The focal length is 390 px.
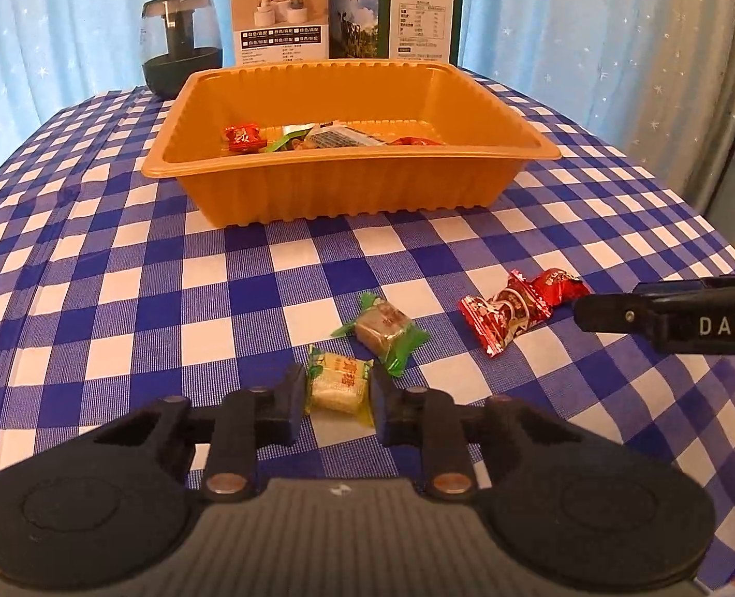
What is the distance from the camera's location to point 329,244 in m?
0.24

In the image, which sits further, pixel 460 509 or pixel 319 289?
pixel 319 289

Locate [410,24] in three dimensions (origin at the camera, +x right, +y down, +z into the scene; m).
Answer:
(0.061, -0.342, 0.395)

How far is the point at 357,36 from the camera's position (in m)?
0.43

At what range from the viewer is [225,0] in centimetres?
58.5

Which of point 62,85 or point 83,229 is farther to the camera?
point 62,85

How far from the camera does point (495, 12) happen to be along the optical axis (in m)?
0.66

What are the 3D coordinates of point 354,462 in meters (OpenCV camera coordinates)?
(-0.005, 0.067, 0.148)

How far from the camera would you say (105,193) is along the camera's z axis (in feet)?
0.89

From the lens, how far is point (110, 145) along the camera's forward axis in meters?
0.34

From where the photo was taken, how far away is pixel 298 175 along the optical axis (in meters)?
0.21

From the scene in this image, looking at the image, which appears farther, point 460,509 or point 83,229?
point 83,229

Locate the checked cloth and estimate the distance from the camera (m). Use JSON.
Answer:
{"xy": [91, 283], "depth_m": 0.201}

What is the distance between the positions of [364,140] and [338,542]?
0.29 m

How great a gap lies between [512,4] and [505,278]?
780mm

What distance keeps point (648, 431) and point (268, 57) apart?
1.862 ft

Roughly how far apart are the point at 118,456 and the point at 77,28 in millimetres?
1008

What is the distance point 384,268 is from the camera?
22.9 cm
